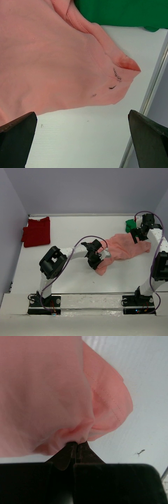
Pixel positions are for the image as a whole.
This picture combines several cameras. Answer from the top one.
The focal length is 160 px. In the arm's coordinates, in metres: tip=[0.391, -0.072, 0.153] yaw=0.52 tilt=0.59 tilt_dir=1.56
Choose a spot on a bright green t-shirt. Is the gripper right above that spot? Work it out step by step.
Bright green t-shirt: pixel (128, 8)
Spot straight below the gripper: (62, 83)
Offset right in the image ≈ 0.101 m
Offset up in the image ≈ 0.101 m
Image right, in the arm's axes = (cos(yaw), sin(yaw)) = (cos(0.52), sin(0.52)) = (0.868, 0.497)
Image up, in the arm's axes = (-sin(yaw), cos(yaw)) = (-0.497, 0.868)
Move = offset right · image right + offset up · image up = 0.101 · (0.868, 0.497) + 0.101 · (-0.497, 0.868) = (0.037, 0.138) m
Goal = tip + move = (0.391, -0.072) + (0.037, 0.138) = (0.428, 0.066) m
Length of the move = √(0.037² + 0.138²) = 0.143 m
Lined up (within 0.02 m)? 0.143 ≥ 0.02, so no
